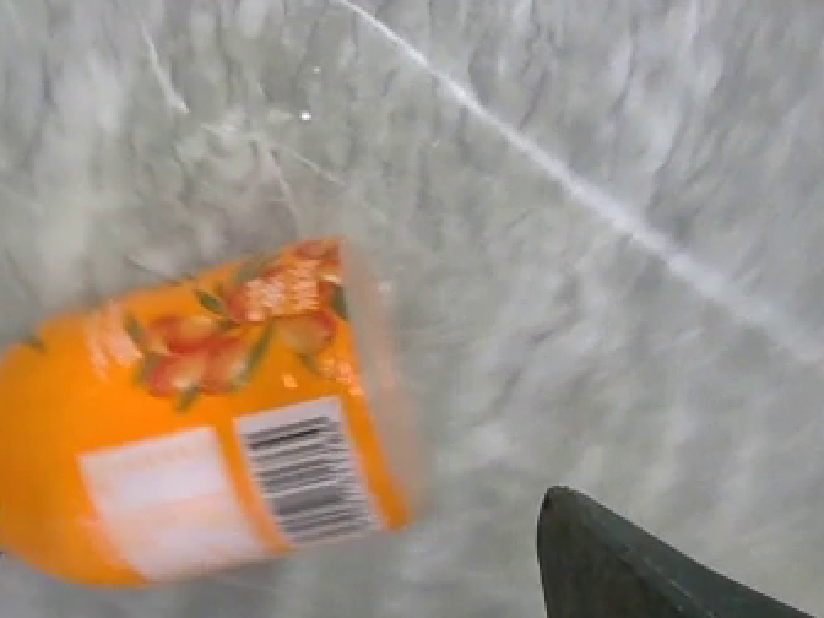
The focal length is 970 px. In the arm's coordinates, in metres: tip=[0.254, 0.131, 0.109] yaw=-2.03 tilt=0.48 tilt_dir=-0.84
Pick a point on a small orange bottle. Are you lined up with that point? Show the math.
Small orange bottle: at (207, 423)
Spot straight below the gripper: (239, 427)
Offset right in the image ~ -0.006 m
Offset up in the image ~ 0.000 m
Image right, in the arm's axes = (cos(yaw), sin(yaw)) = (cos(-2.03), sin(-2.03)) = (-0.443, -0.896)
Image up, in the arm's axes = (-sin(yaw), cos(yaw)) = (0.896, -0.443)
Move = offset right * image right + offset up * image up = -0.006 * (-0.443, -0.896) + 0.000 * (0.896, -0.443) = (0.003, 0.005) m
New position = tip + move = (0.254, 0.131) + (0.003, 0.005) = (0.257, 0.136) m
Length of the move = sqrt(0.003**2 + 0.005**2) = 0.006 m
Lined up (within 0.02 m)? 0.006 < 0.02, so yes
